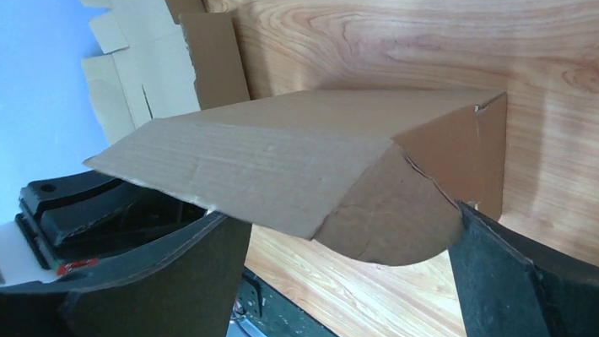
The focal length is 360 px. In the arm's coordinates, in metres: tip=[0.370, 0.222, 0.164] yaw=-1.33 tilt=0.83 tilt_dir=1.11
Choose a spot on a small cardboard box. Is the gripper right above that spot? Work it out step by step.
Small cardboard box: at (342, 167)
Going straight down, the gripper lands at: (475, 127)
Offset right in the image ~ 0.019 m (measured in the arm's xy plane; from this camera angle, the point appears left of the landing spot)
Offset up in the image ~ 0.026 m (measured in the arm's xy plane; from this camera angle, the point appears below the landing spot)
Image right, in the arm's axes = (cos(yaw), sin(yaw)) = (cos(-1.33), sin(-1.33)) = (0.238, -0.971)
Image up, in the arm's axes = (-sin(yaw), cos(yaw)) = (0.971, 0.238)
Move = offset right * image right + offset up * image up = 0.019 * (0.238, -0.971) + 0.026 * (0.971, 0.238) = (0.030, -0.012) m
New position = tip + move = (0.370, 0.222) + (0.030, -0.012) = (0.400, 0.210) m
Length of the move = sqrt(0.030**2 + (-0.012)**2) = 0.032 m
Lined up (within 0.02 m)? 0.032 >= 0.02, so no
